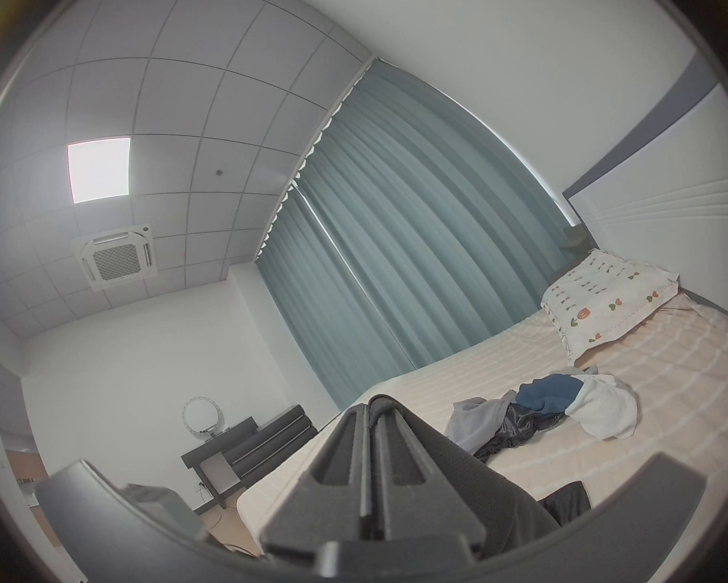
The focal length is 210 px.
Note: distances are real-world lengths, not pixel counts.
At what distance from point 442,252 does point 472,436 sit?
1366mm

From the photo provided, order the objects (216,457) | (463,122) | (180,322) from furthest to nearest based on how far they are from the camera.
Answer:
(180,322), (216,457), (463,122)

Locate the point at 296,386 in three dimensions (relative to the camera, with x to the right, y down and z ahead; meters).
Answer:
(-0.957, 1.321, 2.687)

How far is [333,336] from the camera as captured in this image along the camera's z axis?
2.505m

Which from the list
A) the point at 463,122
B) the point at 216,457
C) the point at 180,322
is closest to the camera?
the point at 463,122

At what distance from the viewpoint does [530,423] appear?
355mm

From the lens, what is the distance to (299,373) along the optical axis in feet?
9.219

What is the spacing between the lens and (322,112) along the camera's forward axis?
1743mm

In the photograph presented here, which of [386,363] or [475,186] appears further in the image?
[386,363]

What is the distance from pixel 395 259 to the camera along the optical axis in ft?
5.897

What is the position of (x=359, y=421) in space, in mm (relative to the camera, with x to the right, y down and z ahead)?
(-2, 53, 77)

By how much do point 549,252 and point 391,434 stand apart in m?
1.643

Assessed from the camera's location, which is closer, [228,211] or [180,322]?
[228,211]

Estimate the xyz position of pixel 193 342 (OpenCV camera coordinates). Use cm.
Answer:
(-242.0, 70.3, 240.4)

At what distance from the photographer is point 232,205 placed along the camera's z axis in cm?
210.9

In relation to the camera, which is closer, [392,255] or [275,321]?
[392,255]

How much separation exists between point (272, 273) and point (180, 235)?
141.7cm

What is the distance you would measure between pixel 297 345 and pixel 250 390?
95.2 cm

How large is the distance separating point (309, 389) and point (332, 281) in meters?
1.637

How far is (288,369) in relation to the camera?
2748 millimetres

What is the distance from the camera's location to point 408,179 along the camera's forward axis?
5.129 feet

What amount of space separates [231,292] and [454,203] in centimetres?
342.0

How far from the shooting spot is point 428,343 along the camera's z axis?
70.04 inches
